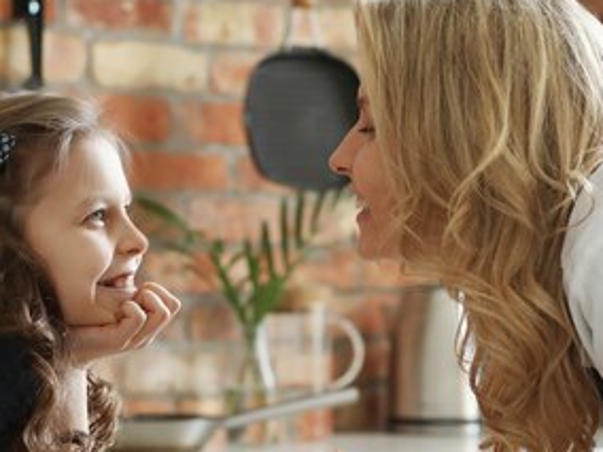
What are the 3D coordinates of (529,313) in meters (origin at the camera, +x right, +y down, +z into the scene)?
(0.17, 0.06, 1.58)

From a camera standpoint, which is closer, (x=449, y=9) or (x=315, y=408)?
(x=449, y=9)

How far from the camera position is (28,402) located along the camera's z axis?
1752mm

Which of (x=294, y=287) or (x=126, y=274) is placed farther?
(x=294, y=287)

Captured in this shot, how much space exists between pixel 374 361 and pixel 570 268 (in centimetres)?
234

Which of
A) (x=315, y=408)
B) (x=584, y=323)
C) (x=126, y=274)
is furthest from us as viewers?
(x=315, y=408)

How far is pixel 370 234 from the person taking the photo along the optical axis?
1.75m

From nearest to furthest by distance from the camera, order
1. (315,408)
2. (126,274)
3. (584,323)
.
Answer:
(584,323)
(126,274)
(315,408)

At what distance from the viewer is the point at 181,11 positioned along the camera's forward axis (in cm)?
355

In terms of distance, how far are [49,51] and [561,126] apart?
1864mm

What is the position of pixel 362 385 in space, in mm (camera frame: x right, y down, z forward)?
(108, 283, 3842)

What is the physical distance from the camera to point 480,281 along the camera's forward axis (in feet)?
5.26

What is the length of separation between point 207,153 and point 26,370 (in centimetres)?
184

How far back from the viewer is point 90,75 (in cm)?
341

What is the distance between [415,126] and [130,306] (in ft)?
1.24

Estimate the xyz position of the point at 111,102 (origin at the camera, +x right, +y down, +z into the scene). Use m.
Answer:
(-0.30, -0.19, 3.43)

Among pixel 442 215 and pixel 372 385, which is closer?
pixel 442 215

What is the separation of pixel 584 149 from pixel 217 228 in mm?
2023

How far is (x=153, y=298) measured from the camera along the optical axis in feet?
6.33

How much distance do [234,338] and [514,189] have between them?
6.72 ft

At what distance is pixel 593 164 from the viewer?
1.61 m

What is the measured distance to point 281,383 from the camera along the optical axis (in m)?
3.62

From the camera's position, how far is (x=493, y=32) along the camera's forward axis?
163cm
